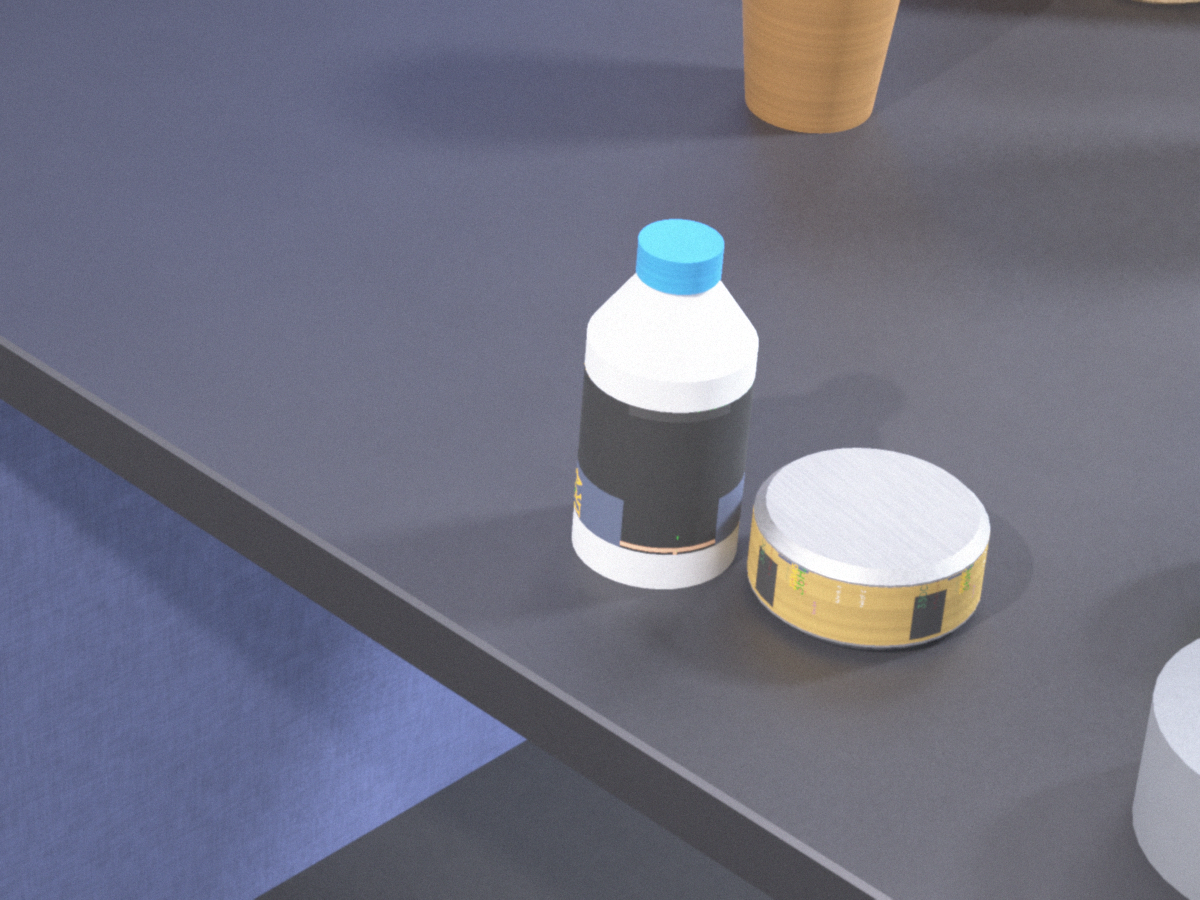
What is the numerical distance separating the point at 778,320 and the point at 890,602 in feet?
0.75

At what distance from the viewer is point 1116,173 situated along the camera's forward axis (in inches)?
64.72

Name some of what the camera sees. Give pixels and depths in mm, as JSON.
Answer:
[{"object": "can", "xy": [868, 548], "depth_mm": 1328}]

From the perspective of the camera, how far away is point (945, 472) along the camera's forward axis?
137.2 cm

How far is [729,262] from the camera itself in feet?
5.11

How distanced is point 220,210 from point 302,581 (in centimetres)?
23.7

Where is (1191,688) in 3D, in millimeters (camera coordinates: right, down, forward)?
(196, 79, 1249)

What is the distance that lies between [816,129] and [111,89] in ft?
1.01

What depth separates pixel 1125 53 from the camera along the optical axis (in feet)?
5.71

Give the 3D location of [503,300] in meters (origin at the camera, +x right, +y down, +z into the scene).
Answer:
(-0.039, -0.060, 1.520)

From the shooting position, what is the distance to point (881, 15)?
1.63 m

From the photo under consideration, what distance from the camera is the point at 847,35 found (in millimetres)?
1625

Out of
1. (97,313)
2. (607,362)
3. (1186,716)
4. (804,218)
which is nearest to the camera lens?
(1186,716)

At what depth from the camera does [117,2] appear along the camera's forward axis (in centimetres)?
171.7

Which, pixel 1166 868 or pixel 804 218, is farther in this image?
pixel 804 218

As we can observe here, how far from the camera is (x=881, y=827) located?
1254 mm

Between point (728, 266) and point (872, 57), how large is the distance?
0.476 feet

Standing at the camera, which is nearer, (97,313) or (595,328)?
(595,328)
